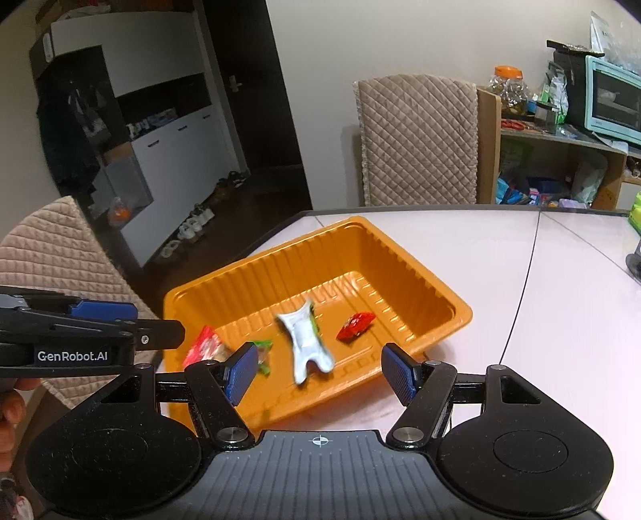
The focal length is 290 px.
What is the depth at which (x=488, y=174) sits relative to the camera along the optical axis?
848 millimetres

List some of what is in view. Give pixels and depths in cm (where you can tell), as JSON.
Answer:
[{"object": "orange plastic tray", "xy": [404, 256], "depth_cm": 31.1}, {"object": "small red candy", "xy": [356, 325], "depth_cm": 31.0}, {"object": "silver wrapper", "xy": [306, 340], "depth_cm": 30.0}, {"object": "green candy", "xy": [260, 348]}]

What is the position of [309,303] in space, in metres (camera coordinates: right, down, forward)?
(-0.013, 0.032, 0.356)

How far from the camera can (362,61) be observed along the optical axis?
0.97 meters

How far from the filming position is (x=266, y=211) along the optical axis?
229.8 centimetres

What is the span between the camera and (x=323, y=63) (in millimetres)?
1011

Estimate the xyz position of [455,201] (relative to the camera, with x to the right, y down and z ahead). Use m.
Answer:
(0.512, -0.286, 1.029)

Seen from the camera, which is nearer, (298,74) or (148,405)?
(148,405)

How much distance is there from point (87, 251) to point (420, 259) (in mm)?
845

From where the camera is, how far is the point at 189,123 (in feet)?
7.24

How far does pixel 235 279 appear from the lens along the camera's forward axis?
357mm

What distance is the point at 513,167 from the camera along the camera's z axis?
1056 mm

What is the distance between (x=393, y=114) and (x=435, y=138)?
0.17 meters

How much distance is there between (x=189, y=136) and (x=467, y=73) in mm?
2228

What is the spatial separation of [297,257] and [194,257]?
6.043 feet

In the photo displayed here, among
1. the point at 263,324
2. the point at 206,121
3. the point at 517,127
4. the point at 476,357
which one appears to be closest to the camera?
the point at 476,357

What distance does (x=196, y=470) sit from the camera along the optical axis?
0.04 meters

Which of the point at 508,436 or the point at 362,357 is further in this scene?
the point at 362,357
